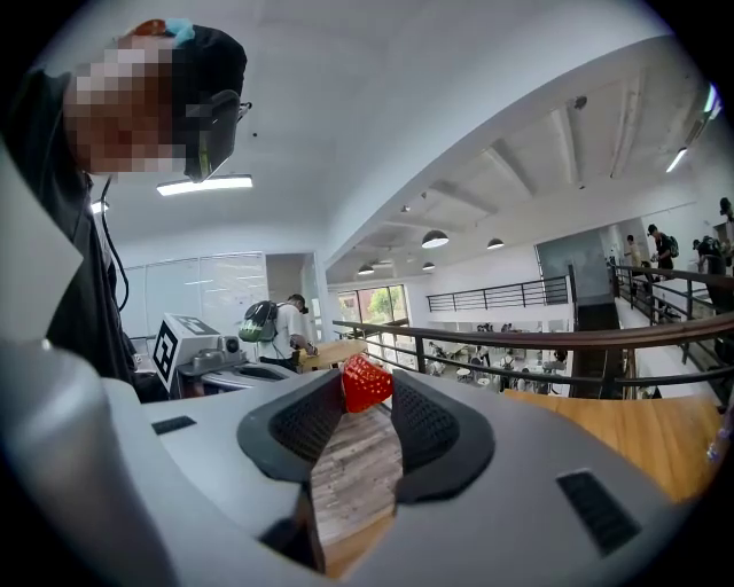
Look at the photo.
(1) Looking at this photo, what's the depth of the surface at (439, 221)?
Solution: 436 cm
(2) The surface at (249, 291) — depth?
Solution: 234 cm
(3) How far do you reckon the surface at (249, 291) is from the dark railing near (516, 335)?
Solution: 302 cm
(4) The surface at (313, 245) and the surface at (469, 220): distance?
Solution: 434 cm
(5) Depth check: which is nearer the camera, the dark railing near (516, 335) or the surface at (387, 197)?
Solution: The dark railing near (516, 335)
